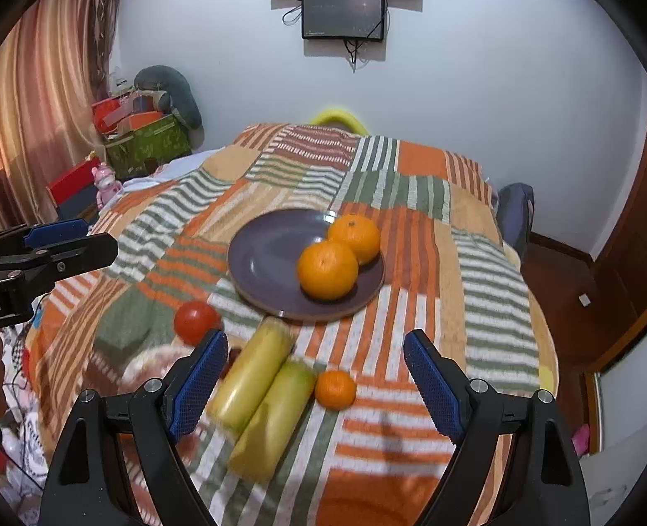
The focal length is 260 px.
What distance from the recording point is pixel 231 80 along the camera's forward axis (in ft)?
3.776

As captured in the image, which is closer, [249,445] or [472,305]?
[249,445]

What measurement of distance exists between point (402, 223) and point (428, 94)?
1.063 metres

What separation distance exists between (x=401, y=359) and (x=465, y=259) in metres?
0.193

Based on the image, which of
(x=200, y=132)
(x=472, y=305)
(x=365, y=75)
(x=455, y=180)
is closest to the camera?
(x=472, y=305)

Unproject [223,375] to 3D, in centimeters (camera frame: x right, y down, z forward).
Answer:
(-9.3, 10.5, 21.1)

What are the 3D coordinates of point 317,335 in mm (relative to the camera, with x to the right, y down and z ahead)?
(-6, 72, 251)

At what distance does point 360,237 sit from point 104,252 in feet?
0.825

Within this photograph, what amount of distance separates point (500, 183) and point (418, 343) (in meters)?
1.551

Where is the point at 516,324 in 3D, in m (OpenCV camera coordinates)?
(0.253, 0.078, 0.261)

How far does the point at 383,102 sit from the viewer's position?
1.098 m

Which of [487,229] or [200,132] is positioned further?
[200,132]

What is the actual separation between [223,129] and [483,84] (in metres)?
1.523

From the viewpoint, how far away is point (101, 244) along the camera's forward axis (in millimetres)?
100

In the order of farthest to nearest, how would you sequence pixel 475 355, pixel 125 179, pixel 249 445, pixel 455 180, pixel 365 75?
pixel 125 179
pixel 365 75
pixel 455 180
pixel 475 355
pixel 249 445

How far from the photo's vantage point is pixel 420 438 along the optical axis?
17.6 cm

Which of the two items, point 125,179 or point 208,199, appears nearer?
point 208,199

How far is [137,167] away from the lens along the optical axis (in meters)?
1.157

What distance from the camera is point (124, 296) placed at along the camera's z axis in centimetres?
25.0

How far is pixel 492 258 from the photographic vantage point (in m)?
0.343

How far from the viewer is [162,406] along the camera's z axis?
59mm

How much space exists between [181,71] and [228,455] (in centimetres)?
186.7

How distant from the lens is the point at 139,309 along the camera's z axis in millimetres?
252
